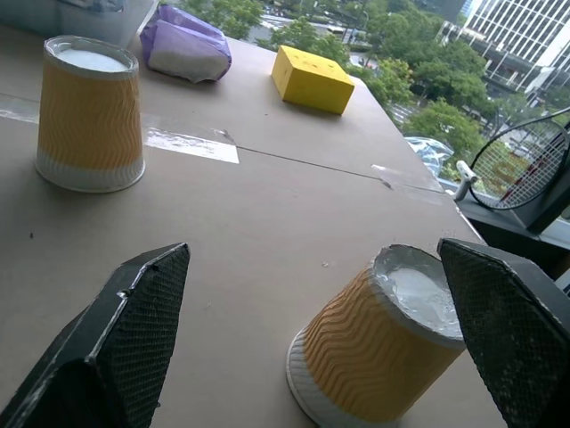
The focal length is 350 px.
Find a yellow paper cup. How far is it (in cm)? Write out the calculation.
Position in the image: (378, 339)
Edges: (333, 298), (426, 388)
Apparent span = sqrt((426 - 333)^2 + (388 - 298)^2) = 129 px
Actual span: about 5.9 cm
Depth = focal length * actual span / apparent span = 350 * 5.9 / 129 = 16.0 cm
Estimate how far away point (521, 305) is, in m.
0.067
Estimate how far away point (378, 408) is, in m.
0.168
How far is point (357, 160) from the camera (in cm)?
42.8
